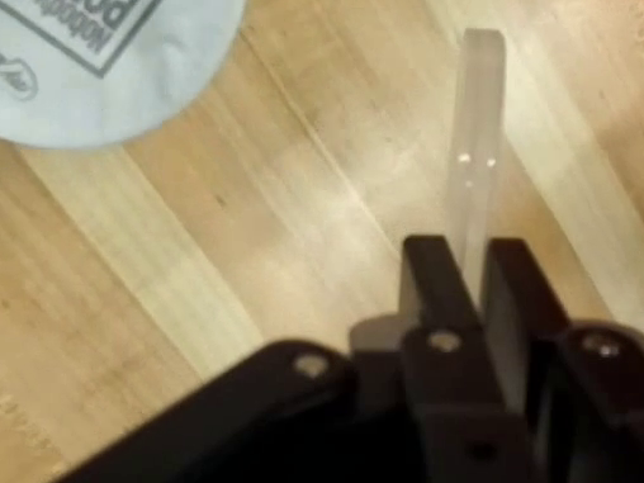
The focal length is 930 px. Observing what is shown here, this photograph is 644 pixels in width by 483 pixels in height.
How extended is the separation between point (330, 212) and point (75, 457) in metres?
0.120

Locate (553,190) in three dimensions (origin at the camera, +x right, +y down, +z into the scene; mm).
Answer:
(80, -18, 325)

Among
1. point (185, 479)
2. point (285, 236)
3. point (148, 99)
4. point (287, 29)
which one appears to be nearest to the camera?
point (185, 479)

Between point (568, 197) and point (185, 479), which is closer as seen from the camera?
point (185, 479)

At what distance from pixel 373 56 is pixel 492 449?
21.5cm

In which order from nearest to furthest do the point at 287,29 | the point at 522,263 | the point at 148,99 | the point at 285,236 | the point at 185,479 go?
the point at 185,479 → the point at 522,263 → the point at 148,99 → the point at 287,29 → the point at 285,236

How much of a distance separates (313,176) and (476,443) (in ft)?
0.694

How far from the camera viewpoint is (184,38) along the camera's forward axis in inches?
7.62

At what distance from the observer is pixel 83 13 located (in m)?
0.186

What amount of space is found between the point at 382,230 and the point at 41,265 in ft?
0.368

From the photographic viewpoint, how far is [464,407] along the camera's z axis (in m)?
0.105

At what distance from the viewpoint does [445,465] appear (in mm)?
94

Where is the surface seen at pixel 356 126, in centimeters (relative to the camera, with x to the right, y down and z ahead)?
(1.1, -3.8, 30.2)

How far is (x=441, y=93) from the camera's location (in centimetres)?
30.5

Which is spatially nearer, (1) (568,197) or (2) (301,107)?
(2) (301,107)

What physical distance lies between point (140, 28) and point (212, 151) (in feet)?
0.347

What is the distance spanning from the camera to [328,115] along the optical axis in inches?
11.79

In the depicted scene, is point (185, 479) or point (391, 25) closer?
point (185, 479)

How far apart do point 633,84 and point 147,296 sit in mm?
179

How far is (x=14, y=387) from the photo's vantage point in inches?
12.01

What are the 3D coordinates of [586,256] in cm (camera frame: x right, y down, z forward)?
(9.5, 0.5, 33.5)

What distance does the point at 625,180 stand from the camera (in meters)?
0.329

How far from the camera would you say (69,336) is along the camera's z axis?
304 mm
